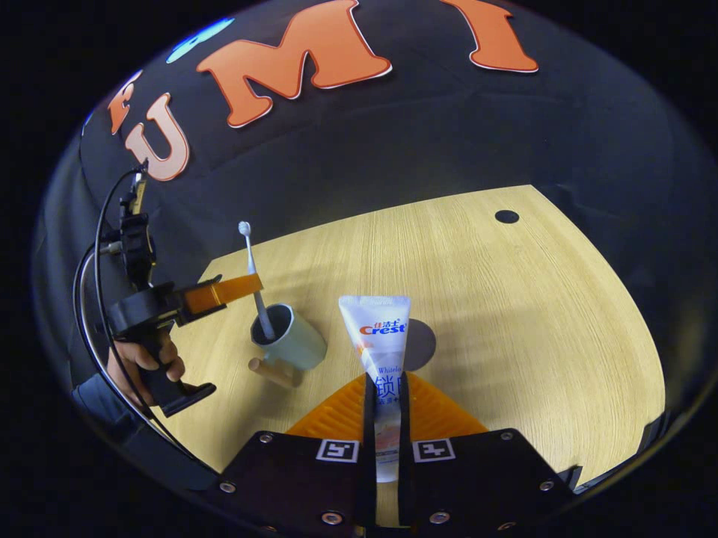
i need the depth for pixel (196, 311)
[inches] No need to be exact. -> Pixel (196, 311) sits about 8 in away.
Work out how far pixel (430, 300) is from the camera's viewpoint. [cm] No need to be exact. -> 36 cm or so.
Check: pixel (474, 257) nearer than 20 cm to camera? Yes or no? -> no
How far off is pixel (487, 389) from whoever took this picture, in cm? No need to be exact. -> Roughly 22 cm from the viewpoint.
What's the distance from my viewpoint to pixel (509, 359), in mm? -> Maybe 238 mm.
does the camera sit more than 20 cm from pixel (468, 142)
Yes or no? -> yes
